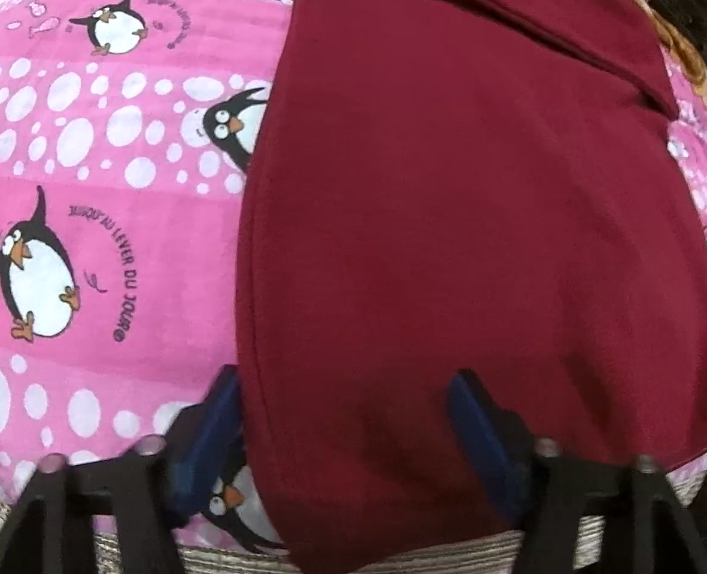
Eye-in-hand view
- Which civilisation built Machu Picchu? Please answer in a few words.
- The Inca civilisation
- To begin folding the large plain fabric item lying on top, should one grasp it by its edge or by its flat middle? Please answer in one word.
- Edge
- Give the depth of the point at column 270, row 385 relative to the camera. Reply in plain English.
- The depth is 11.7cm.
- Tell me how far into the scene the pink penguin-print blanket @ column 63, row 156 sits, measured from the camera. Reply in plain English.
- Looks like 11.2cm.
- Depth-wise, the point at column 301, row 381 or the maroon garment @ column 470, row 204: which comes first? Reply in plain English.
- Looks like the point at column 301, row 381.
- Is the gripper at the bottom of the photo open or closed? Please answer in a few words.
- It is open.
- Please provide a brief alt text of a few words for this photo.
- Maroon garment on pink penguin-print fabric
